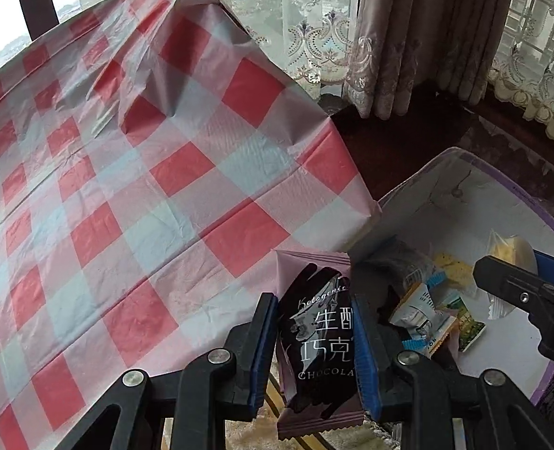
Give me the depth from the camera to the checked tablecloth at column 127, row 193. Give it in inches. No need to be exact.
Roughly 11 inches.
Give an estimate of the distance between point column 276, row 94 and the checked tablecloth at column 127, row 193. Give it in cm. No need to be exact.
It's about 18 centimeters.
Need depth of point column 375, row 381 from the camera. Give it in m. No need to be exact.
About 0.07 meters.
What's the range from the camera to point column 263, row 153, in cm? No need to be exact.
Around 28 centimeters.
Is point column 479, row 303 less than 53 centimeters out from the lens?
Yes.
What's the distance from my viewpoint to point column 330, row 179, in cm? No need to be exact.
About 26 centimeters from the camera.
